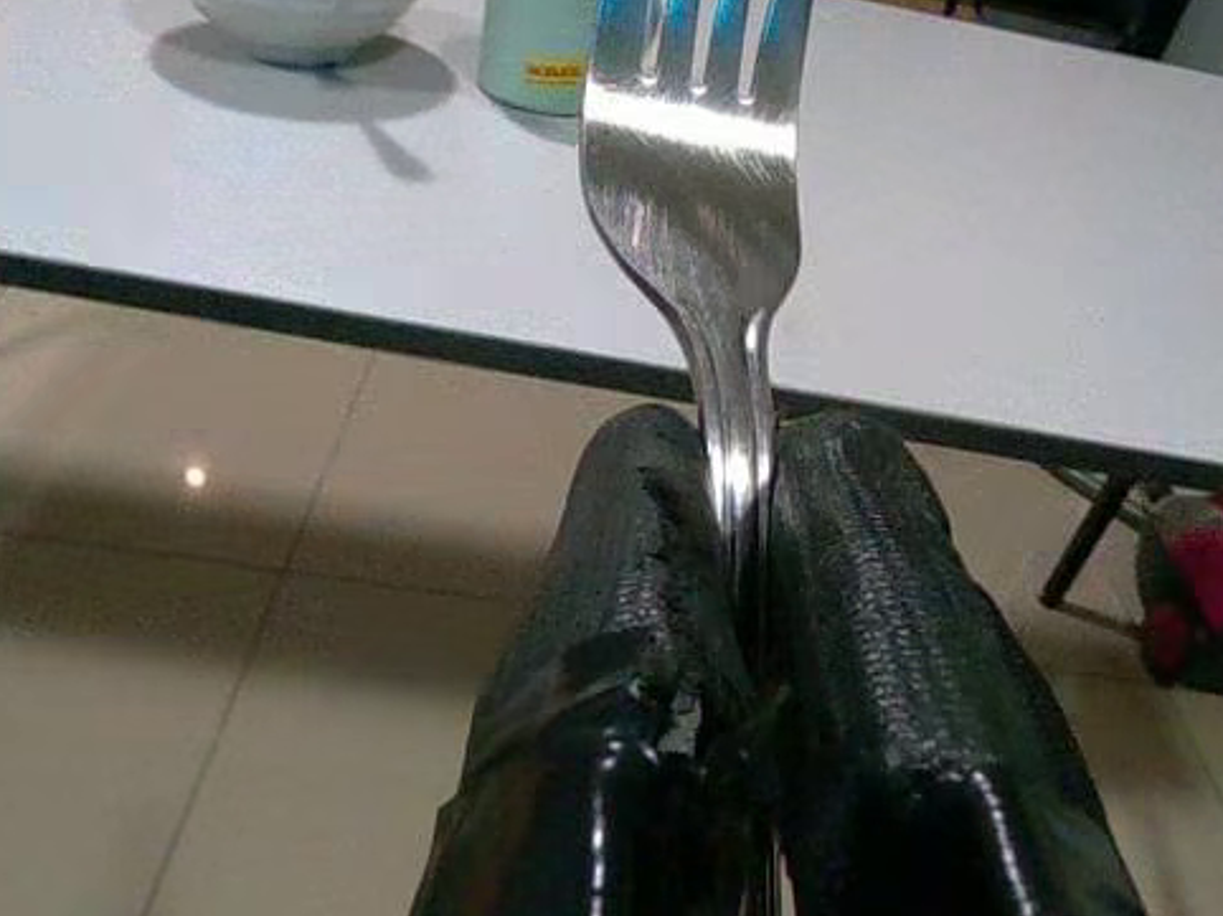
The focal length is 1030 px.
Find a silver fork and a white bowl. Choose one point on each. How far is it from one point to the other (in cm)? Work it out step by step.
Silver fork: at (688, 166), depth ≈ 11.3 cm
White bowl: at (260, 1), depth ≈ 49.8 cm
Offset across the image ≈ 25.2 cm
Depth offset = 49.8 − 11.3 = 38.5 cm
Straight-line distance = √(offset across the image² + depth offset²) = √(25.2² + 38.5²) = 46.0 cm
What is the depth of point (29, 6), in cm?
54.8
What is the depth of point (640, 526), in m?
0.069
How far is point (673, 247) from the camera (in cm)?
10.9
